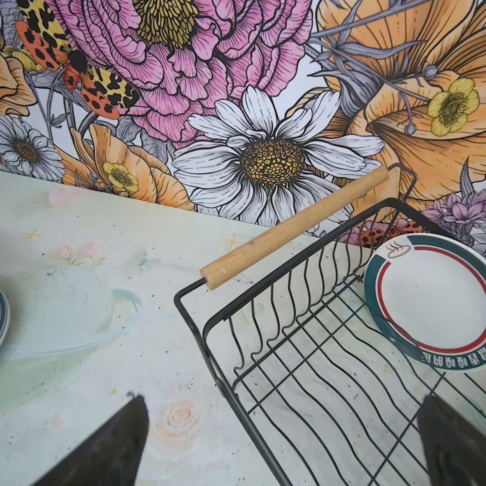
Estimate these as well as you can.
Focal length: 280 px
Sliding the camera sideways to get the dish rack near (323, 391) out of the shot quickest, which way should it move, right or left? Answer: left
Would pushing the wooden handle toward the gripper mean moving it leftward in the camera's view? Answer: no
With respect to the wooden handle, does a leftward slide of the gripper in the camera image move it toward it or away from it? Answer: toward it
